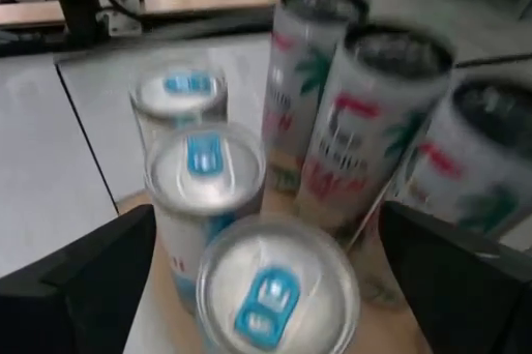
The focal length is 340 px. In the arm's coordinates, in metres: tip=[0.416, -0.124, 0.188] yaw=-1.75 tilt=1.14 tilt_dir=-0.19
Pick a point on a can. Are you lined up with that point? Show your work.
Can: at (277, 293)
Spot straight below the gripper: (260, 250)
Error right in the picture: about 0.005 m
Error up in the picture: about -0.015 m
Picture right, in the arm's axes = (cos(yaw), sin(yaw)) = (cos(-1.75), sin(-1.75)) = (-0.178, -0.984)
Picture up, in the arm's axes = (-sin(yaw), cos(yaw)) = (0.984, -0.178)
Move = error right * picture right + error up * picture up = 0.005 * (-0.178, -0.984) + (-0.015) * (0.984, -0.178) = (-0.016, -0.002) m
Goal = tip + move = (0.416, -0.124) + (-0.016, -0.002) = (0.400, -0.126) m
Length of the move = sqrt((-0.016)^2 + (-0.002)^2) = 0.016 m
Lined up (within 0.02 m)? 0.016 < 0.02, so yes
